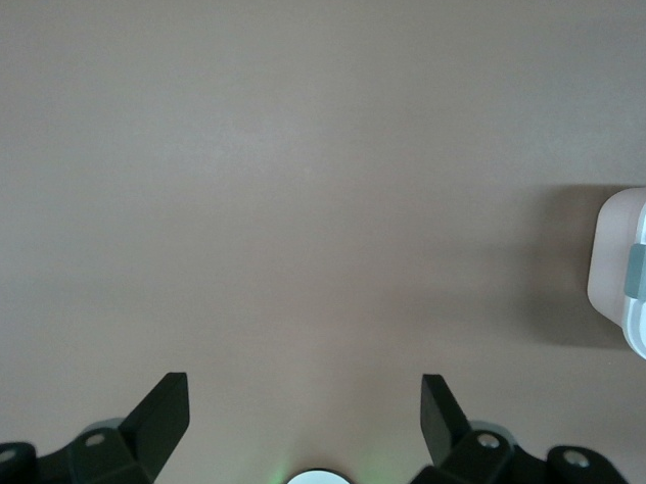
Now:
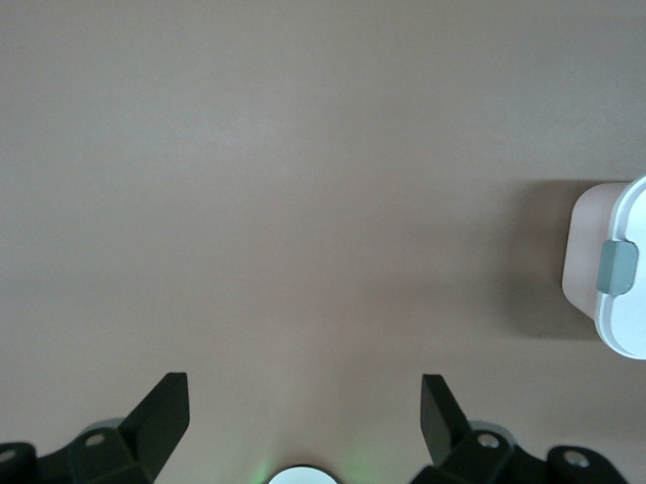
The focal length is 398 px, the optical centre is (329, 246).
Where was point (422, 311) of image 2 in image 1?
[443, 316]
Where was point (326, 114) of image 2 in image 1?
[349, 118]
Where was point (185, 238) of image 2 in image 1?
[209, 238]
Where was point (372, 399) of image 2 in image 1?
[391, 404]
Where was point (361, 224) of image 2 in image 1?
[382, 226]
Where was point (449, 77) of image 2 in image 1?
[472, 81]
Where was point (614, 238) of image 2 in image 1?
[643, 242]
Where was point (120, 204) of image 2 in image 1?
[147, 205]
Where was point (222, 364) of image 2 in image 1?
[242, 364]
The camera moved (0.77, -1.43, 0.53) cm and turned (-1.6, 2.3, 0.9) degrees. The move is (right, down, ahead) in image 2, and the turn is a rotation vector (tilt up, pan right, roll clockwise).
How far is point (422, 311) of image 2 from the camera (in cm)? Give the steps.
In image 1: (443, 316)
Lens distortion: small
Corrected for the turn = (443, 316) rotated by (1.6, -2.3, -0.9) degrees = (426, 302)
Disparity in y = 302 − 311 = -9 px, too small to triangulate
Estimated depth ≈ 64.6 cm
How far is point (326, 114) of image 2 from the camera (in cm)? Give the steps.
In image 1: (349, 118)
Lens distortion: small
Corrected for the turn = (349, 118) rotated by (1.6, -2.3, -0.9) degrees = (331, 106)
Disparity in y = 106 − 114 = -8 px, too small to triangulate
Estimated depth ≈ 59.5 cm
